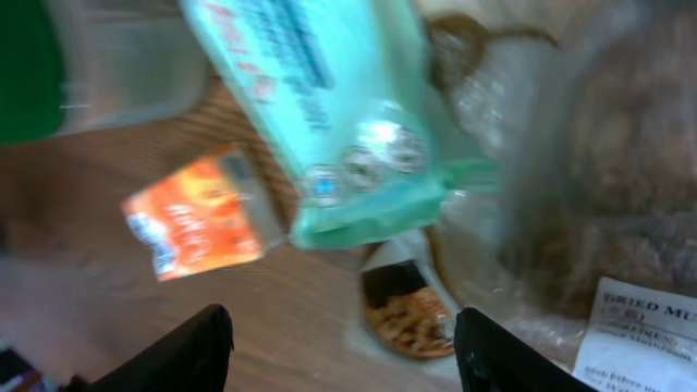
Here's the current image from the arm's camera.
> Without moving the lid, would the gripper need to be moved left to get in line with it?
Yes.
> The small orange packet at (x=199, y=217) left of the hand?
Yes.
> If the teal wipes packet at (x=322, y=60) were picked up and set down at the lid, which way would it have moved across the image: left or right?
Left.
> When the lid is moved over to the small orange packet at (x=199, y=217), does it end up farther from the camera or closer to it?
Farther.
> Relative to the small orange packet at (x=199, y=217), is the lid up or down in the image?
Up.
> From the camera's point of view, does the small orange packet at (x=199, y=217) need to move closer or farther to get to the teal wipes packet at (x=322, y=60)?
Closer.
